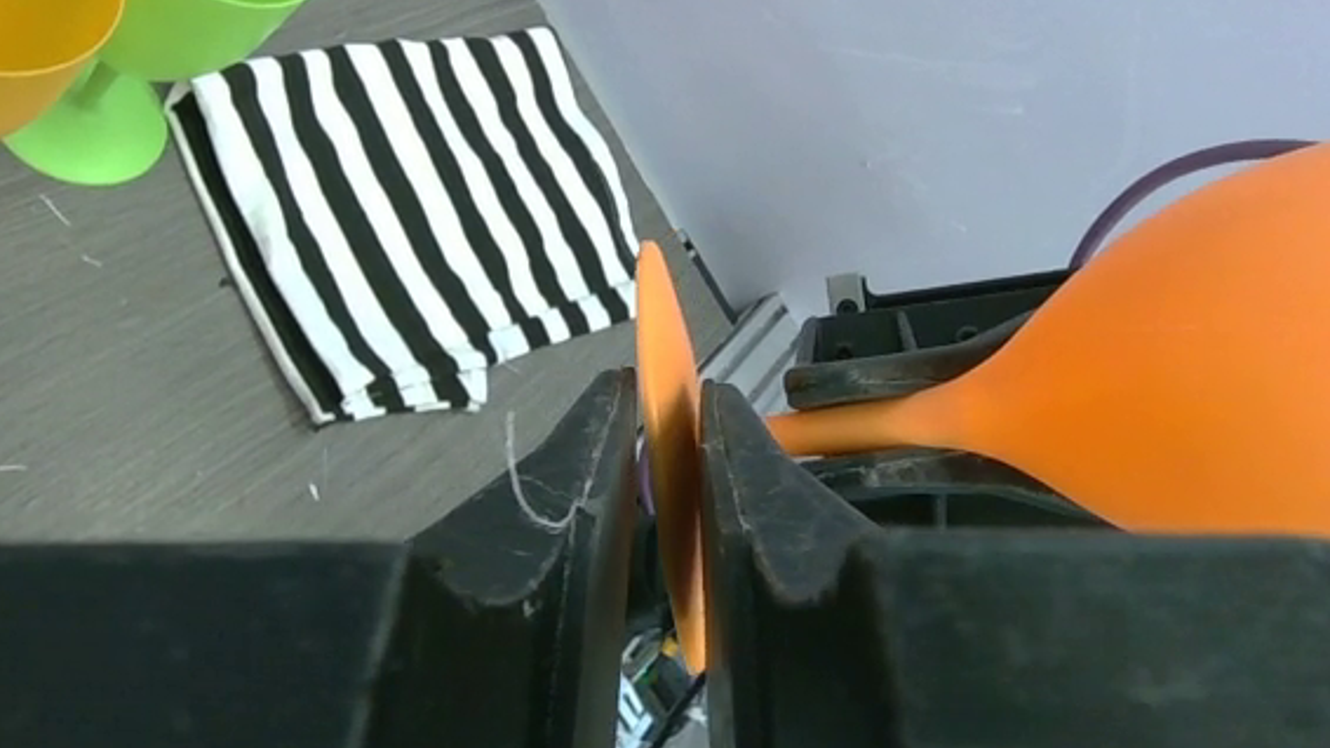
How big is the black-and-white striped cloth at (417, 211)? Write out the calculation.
Physical span ≈ 21.7 cm
Edge pixels: (355, 44), (486, 392)
Span in the image = sqrt((486 - 355)^2 + (392 - 44)^2) = 372 px
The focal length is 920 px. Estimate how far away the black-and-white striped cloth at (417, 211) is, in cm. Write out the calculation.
Distance from the camera = focal length * physical span / span in the image = 920 * 21.7 / 372 = 53.7 cm
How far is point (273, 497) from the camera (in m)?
0.432
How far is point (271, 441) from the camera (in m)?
0.439
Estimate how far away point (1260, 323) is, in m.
0.131
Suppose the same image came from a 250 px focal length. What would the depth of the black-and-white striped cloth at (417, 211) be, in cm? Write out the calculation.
Distance from the camera = focal length * physical span / span in the image = 250 * 21.7 / 372 = 14.6 cm
